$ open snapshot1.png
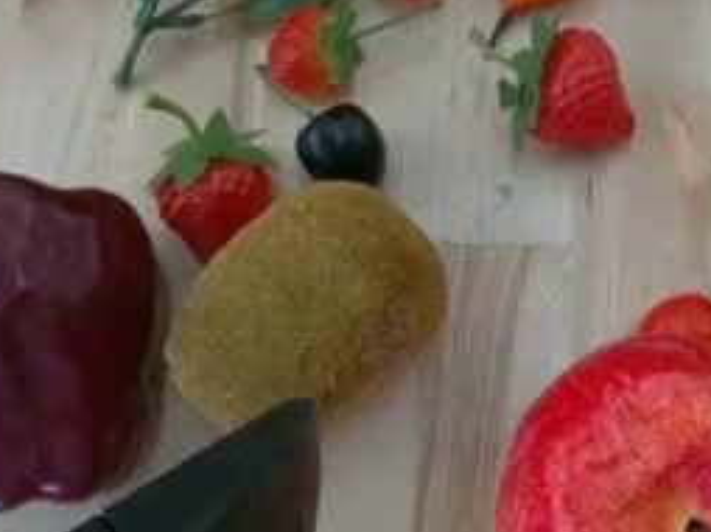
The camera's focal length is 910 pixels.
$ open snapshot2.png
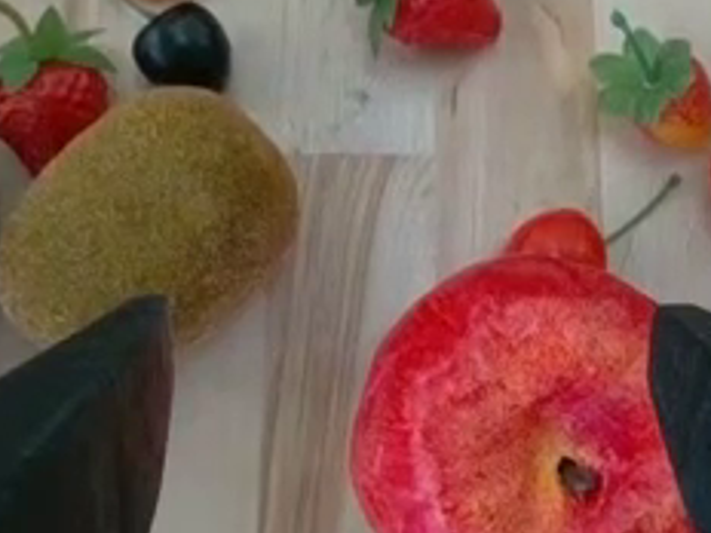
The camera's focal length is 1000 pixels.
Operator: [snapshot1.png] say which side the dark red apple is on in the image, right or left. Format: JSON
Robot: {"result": "left"}
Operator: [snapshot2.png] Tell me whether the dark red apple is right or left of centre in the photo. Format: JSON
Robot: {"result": "right"}
